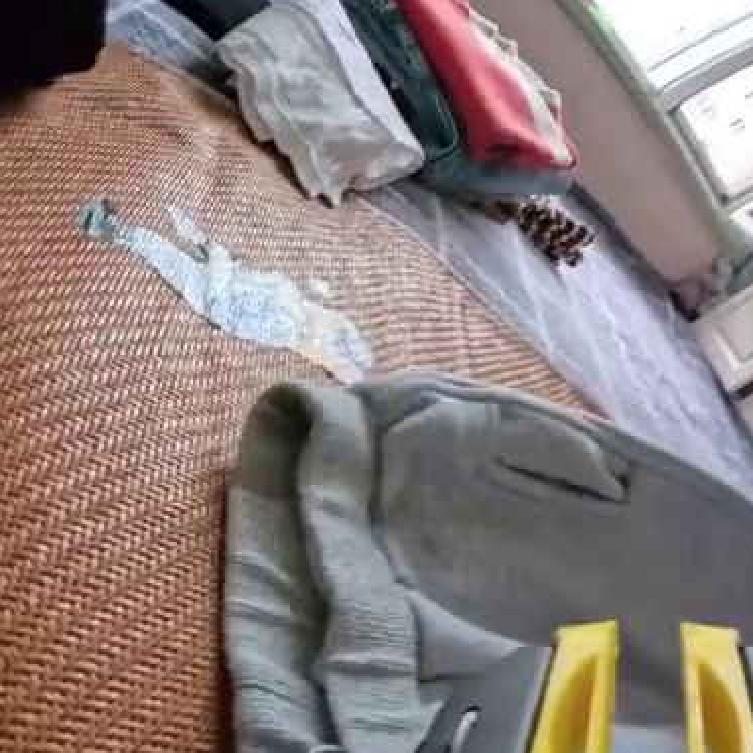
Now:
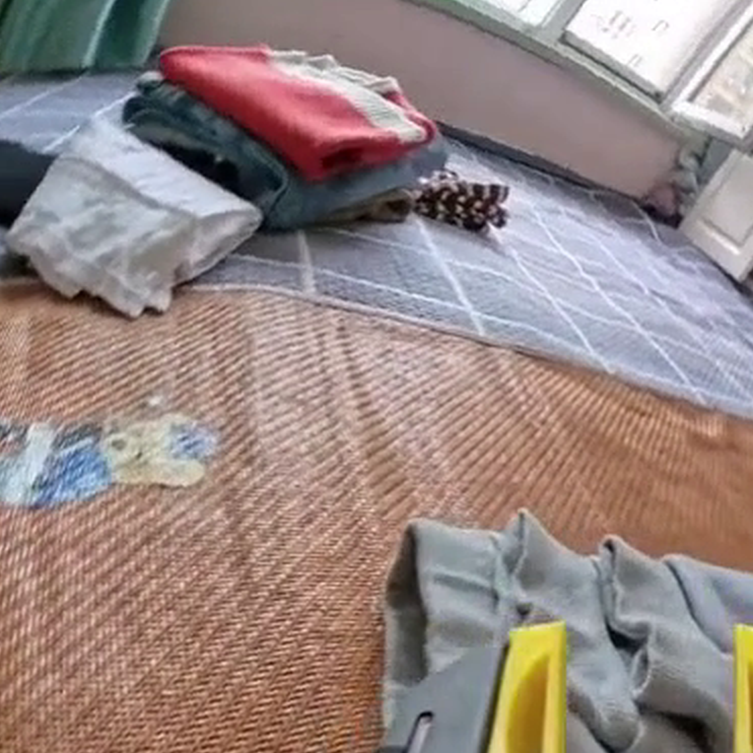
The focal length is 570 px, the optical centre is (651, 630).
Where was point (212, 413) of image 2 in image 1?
[368, 330]
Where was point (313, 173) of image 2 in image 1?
[478, 150]
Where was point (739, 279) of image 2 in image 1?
[728, 391]
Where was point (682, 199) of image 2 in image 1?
[705, 300]
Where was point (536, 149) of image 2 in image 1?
[608, 202]
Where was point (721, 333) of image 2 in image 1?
[704, 436]
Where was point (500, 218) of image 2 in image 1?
[574, 258]
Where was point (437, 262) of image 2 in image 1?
[525, 277]
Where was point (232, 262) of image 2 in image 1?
[387, 193]
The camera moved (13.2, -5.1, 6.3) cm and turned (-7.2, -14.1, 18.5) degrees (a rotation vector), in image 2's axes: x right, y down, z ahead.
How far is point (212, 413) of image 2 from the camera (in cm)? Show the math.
Same point in image 1: (368, 330)
Lens distortion: too large to triangulate
Estimated depth ≈ 33.0 cm
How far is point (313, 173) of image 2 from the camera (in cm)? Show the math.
Same point in image 1: (478, 150)
Lens distortion: too large to triangulate
Estimated depth ≈ 49.5 cm
